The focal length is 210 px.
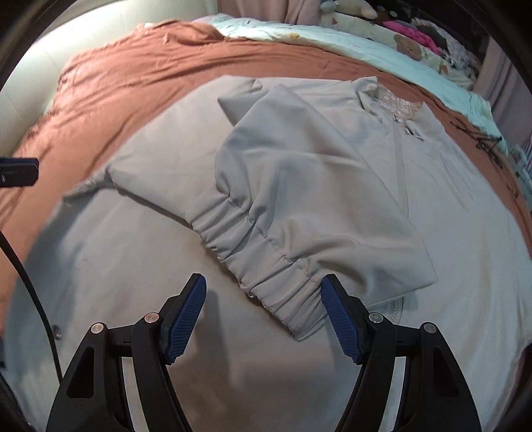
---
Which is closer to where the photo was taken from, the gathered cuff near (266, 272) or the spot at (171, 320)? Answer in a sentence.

Of the spot at (171, 320) and the gathered cuff near (266, 272), the one nearer the lens is the spot at (171, 320).

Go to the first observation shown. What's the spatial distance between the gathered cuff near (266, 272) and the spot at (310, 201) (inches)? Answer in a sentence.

The distance of the gathered cuff near (266, 272) from the spot at (310, 201) is about 2 in.

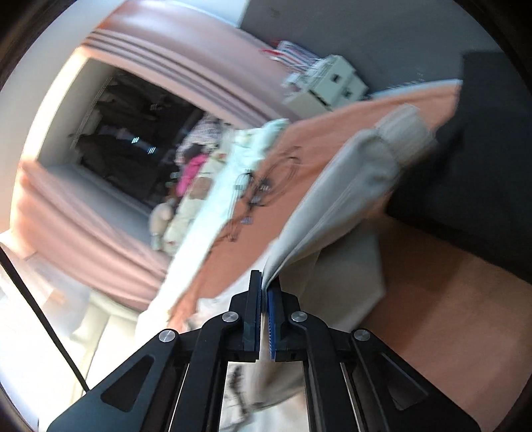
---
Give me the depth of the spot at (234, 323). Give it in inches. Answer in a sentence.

Measured from the camera, the spot at (234, 323) is 3 in away.

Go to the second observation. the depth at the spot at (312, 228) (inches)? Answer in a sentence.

The image puts the spot at (312, 228) at a depth of 5 in.

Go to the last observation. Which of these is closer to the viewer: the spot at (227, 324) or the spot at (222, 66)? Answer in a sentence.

Depth-wise, of the spot at (227, 324) and the spot at (222, 66), the nearer is the spot at (227, 324).

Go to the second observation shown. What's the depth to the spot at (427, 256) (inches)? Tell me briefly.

The depth of the spot at (427, 256) is 7 in.

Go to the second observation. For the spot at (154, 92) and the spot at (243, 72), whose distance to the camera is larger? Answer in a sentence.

As for the spot at (154, 92) and the spot at (243, 72), the farther away is the spot at (154, 92).

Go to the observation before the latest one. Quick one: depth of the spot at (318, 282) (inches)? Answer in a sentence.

The spot at (318, 282) appears at a camera distance of 5 in.

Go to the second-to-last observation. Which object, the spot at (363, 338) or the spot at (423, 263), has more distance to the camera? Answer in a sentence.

Of the spot at (363, 338) and the spot at (423, 263), the one with the larger depth is the spot at (423, 263).

